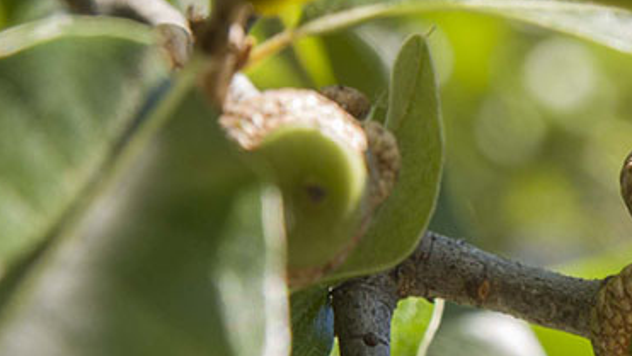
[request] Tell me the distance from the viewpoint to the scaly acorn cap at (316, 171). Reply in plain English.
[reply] The scaly acorn cap at (316, 171) sits about 20.3 cm away.
